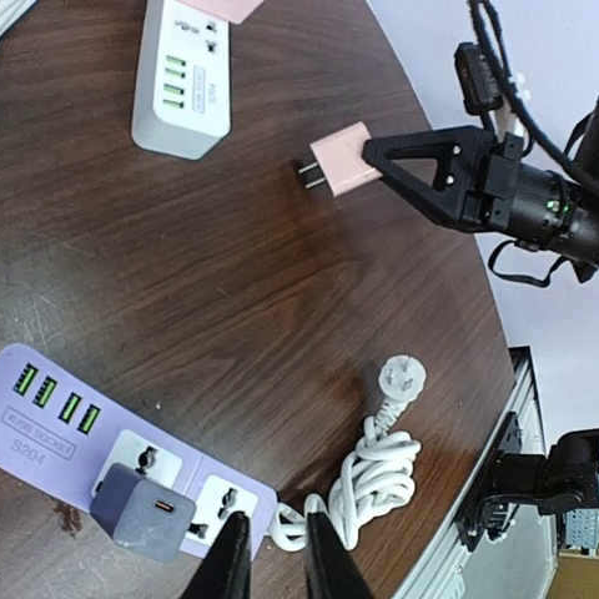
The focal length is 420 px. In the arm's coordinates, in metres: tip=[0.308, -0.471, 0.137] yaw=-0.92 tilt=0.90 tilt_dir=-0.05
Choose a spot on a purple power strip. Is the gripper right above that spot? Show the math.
Purple power strip: at (15, 433)
Where the gripper would land: (166, 485)
Error right in the image ~ -0.053 m
Error up in the image ~ 0.015 m
Image right, in the arm's axes = (cos(yaw), sin(yaw)) = (cos(-0.92), sin(-0.92)) = (0.606, -0.796)
Image up, in the arm's axes = (-sin(yaw), cos(yaw)) = (0.796, 0.606)
Move = error right * image right + error up * image up = -0.053 * (0.606, -0.796) + 0.015 * (0.796, 0.606) = (-0.020, 0.051) m
Goal = tip + move = (0.308, -0.471) + (-0.020, 0.051) = (0.288, -0.420) m
Length of the move = sqrt((-0.020)**2 + 0.051**2) = 0.055 m
Lined up (within 0.02 m)? 0.055 >= 0.02, so no
